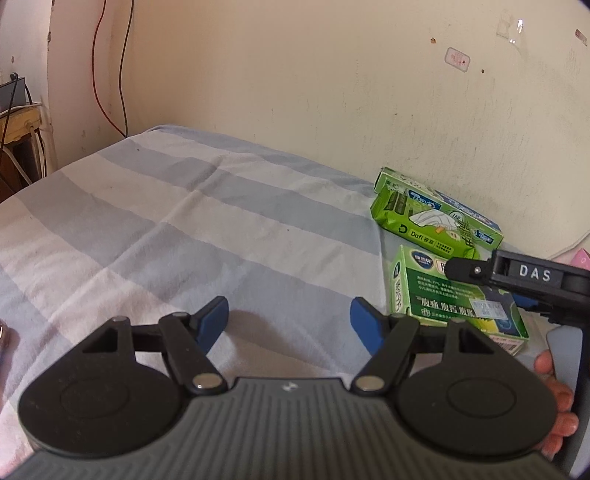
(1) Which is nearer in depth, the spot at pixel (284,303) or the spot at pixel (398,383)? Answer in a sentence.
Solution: Measured from the camera, the closer of the spot at pixel (284,303) and the spot at pixel (398,383) is the spot at pixel (398,383).
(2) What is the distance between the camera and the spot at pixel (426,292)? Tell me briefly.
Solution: The spot at pixel (426,292) sits 0.172 m from the camera.
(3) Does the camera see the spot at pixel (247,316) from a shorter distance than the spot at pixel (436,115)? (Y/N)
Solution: Y
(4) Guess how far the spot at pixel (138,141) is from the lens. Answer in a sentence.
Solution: The spot at pixel (138,141) appears at a camera distance of 0.329 m.
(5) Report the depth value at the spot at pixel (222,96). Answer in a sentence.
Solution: The estimated depth of the spot at pixel (222,96) from the camera is 0.372 m.
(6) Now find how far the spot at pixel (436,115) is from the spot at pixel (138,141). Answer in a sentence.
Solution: The actual distance between the spot at pixel (138,141) and the spot at pixel (436,115) is close to 0.408 m.
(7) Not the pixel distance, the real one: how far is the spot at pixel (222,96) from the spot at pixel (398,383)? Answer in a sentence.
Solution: distance from the spot at pixel (222,96) to the spot at pixel (398,383) is roughly 0.420 m
